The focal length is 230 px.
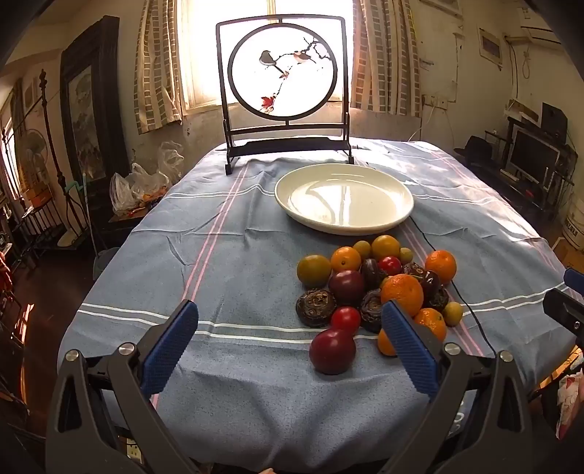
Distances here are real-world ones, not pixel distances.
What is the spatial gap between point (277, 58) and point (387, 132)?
973 millimetres

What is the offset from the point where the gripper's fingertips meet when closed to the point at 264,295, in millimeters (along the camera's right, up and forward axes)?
(-29, -30, 124)

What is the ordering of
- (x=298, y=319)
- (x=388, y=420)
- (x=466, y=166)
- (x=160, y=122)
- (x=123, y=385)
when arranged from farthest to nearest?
1. (x=466, y=166)
2. (x=160, y=122)
3. (x=298, y=319)
4. (x=388, y=420)
5. (x=123, y=385)

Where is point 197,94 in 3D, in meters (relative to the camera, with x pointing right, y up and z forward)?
(-0.601, 0.946, 1.148)

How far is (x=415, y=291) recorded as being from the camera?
18.2 cm

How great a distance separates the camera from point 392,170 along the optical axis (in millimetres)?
556

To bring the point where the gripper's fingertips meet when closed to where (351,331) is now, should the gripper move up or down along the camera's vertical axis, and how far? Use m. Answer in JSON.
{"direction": "down", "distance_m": 0.052}

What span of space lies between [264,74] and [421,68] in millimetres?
1135

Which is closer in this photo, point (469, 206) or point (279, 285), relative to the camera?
point (279, 285)

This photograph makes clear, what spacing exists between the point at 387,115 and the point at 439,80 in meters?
0.495

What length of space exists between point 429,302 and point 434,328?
4.7 centimetres

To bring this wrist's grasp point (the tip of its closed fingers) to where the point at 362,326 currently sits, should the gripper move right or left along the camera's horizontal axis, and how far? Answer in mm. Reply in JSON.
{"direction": "right", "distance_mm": 76}

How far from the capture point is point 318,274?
24.7 cm

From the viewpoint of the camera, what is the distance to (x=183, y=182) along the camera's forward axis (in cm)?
51.3

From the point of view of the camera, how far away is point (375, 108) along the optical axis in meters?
0.960

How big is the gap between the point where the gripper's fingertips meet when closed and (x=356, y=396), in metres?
0.109

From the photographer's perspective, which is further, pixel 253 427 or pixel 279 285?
pixel 279 285

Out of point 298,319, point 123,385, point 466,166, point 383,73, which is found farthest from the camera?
point 466,166

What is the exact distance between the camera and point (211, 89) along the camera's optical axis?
1137mm

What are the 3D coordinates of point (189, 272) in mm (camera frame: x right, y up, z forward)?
(-139, -45, 290)

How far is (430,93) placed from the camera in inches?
38.61

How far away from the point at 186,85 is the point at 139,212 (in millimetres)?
854

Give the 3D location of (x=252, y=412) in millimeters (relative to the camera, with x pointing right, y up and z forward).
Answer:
(-29, -137, 138)

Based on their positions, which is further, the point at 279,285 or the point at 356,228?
the point at 356,228

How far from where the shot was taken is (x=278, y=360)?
189 mm

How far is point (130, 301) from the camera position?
239mm

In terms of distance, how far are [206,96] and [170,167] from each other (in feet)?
1.751
